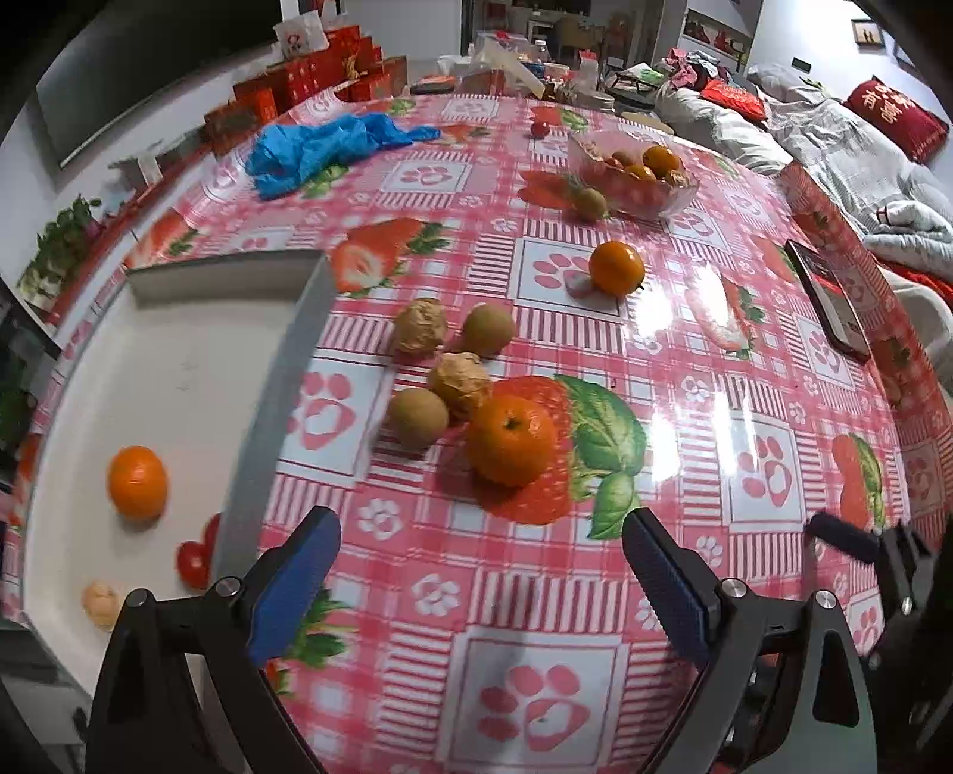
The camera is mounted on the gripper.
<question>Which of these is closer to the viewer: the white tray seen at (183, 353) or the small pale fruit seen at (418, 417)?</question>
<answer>the small pale fruit</answer>
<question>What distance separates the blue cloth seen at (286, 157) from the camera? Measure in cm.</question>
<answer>approx. 28.4 centimetres</answer>
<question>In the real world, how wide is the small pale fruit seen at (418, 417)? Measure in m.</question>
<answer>approx. 0.025 metres</answer>
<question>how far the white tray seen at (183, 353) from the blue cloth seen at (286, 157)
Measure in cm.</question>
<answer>approx. 25.2 centimetres</answer>
